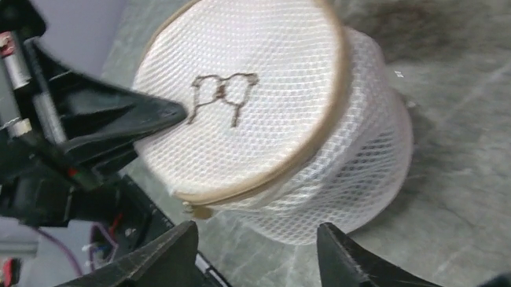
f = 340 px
Q: Question for the scene: gripper goes 1 inch ahead in its facing direction — is the laundry bag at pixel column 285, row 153 still beyond it?
[1] Yes [2] No
A: [1] Yes
Q: How far left or right of the fingertips is the laundry bag (inches)?
A: Right by 0.5 inches.
